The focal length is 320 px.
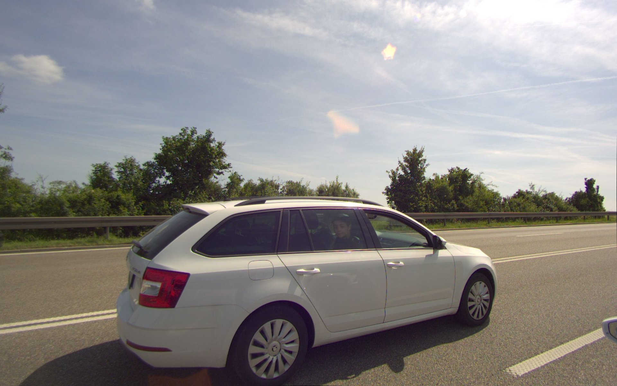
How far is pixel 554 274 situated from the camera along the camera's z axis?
6362 millimetres

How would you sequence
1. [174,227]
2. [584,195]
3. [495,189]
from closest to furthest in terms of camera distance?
[174,227] → [495,189] → [584,195]

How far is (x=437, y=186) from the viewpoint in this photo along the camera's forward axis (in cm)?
2197

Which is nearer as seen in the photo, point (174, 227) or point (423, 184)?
point (174, 227)

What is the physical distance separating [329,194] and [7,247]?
13320 millimetres

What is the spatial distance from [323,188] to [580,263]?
11.9 metres

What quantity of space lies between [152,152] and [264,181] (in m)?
5.26

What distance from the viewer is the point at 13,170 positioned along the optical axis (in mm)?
11177

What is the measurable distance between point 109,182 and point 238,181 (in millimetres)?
5613

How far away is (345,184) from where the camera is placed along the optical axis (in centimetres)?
1853

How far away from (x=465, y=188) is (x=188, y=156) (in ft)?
62.0

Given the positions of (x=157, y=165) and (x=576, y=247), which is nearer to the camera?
(x=576, y=247)

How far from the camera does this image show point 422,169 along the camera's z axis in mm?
22063

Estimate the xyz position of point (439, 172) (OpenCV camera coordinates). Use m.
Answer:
(9.44, -1.61, 23.16)

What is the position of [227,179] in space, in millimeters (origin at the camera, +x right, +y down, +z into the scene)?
(-3964, -751, 15004)

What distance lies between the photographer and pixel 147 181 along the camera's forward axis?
1398 cm

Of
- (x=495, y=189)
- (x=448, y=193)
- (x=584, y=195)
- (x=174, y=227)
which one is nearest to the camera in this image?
(x=174, y=227)

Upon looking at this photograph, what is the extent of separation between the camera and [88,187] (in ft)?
39.5

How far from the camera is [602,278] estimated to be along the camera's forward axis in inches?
239

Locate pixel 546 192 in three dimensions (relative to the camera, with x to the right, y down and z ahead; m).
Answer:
(21.46, -0.26, 28.86)

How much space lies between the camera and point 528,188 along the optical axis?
27.6 meters

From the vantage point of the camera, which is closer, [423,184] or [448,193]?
[423,184]

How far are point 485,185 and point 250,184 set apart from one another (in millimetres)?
19745
